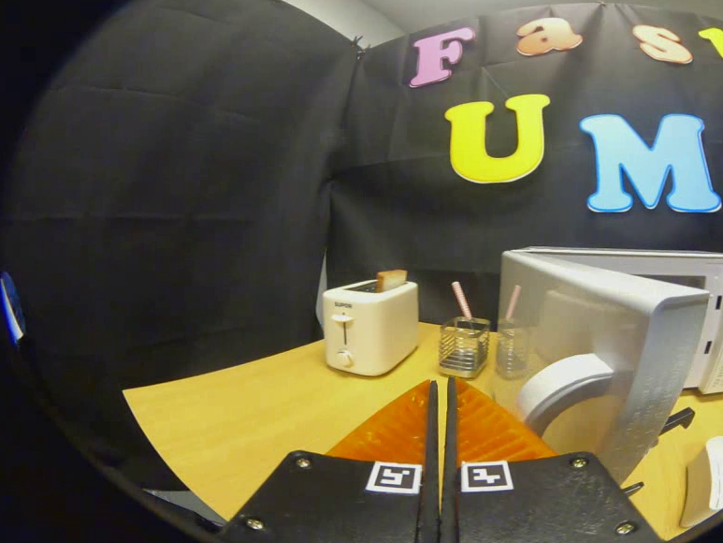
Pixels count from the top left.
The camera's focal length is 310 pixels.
Give me the depth of the spot at pixel <517, 108>. In m, please.
Answer: ~0.627 m
In terms of distance from the camera, does the wooden table at <243, 418> exceed the spot at pixel <348, 108>? (yes/no)
Answer: no
is the white toaster at <369, 326> nearer to camera compared to the spot at pixel <460, 398>
(yes/no)
Answer: no
need distance the white toaster at <369, 326> to the wooden table at <243, 418>
In m, please.
Answer: ~0.273 m
